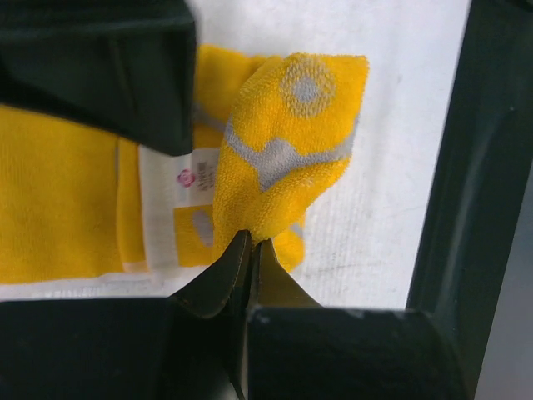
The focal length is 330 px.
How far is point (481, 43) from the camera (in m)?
0.26
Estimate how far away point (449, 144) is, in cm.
26.9
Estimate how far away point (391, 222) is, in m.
0.26
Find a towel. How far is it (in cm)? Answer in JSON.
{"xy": [106, 216], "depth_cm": 16.7}
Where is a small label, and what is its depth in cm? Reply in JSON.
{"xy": [195, 170], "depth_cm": 17.3}
